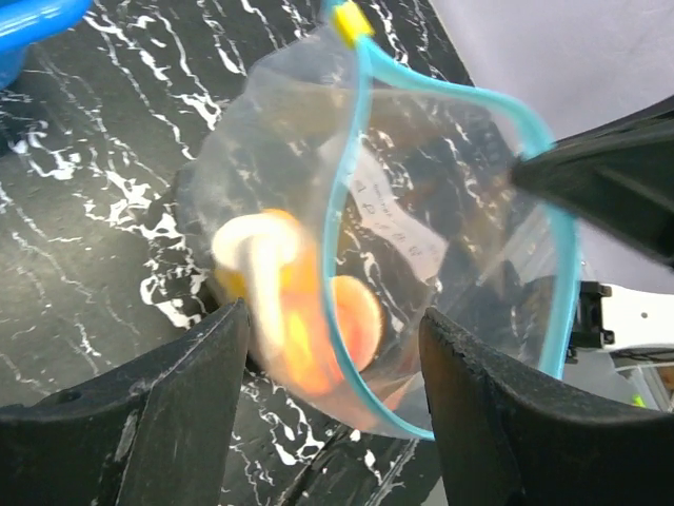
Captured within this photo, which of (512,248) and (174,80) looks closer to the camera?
(512,248)

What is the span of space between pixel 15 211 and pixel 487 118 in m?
0.311

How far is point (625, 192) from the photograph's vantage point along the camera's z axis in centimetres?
20.5

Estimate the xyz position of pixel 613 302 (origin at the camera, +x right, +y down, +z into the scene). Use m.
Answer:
(0.271, 0.048, 0.442)

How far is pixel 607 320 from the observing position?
0.439 m

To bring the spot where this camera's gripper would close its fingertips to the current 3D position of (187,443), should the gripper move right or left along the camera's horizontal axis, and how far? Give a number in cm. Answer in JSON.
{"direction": "left", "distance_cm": 2.9}

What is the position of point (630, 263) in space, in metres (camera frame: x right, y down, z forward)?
(0.462, 0.016, 0.710)

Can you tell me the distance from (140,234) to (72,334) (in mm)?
88

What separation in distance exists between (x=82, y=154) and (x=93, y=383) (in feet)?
1.029

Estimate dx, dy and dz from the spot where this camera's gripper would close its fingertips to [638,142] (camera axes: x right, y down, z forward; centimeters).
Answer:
(13.0, -6.7, 4.2)

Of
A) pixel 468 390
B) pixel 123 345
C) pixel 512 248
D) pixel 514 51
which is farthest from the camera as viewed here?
pixel 514 51

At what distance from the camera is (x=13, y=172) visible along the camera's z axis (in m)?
0.315

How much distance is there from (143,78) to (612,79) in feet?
1.814

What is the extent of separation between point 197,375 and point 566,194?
18.7cm

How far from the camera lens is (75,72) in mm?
350

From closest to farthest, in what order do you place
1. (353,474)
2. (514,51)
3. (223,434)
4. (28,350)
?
(223,434) → (28,350) → (353,474) → (514,51)

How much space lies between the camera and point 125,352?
0.336 meters

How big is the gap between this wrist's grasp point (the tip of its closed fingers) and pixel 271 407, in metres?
0.275

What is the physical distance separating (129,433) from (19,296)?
0.300m

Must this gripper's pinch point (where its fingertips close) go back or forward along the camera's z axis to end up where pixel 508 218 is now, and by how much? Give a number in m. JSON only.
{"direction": "forward", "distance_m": 0.083}

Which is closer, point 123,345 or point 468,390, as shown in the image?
point 468,390

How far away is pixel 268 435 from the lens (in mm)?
387

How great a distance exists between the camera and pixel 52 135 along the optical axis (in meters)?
0.333

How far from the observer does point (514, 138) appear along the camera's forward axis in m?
0.214

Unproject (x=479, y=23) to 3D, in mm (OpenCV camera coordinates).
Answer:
(202, -323, 641)

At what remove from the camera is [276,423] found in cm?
39.4
